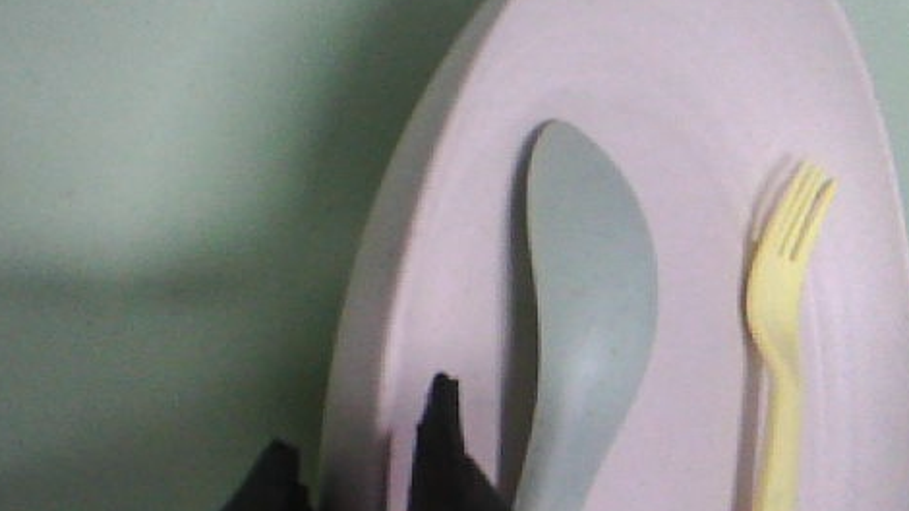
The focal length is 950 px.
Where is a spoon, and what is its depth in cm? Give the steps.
Position in the image: (594, 254)
Edge pixels: (582, 510), (595, 143)
Size in pixels = sqrt((595 - 582)^2 + (510 - 143)^2) = 367 px
Actual size ≈ 7.7 cm
Depth = focal length * actual size / size in pixels = 950 * 7.7 / 367 = 19.9 cm
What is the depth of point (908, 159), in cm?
32.5
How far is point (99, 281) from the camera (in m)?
0.14
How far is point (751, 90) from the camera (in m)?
0.24
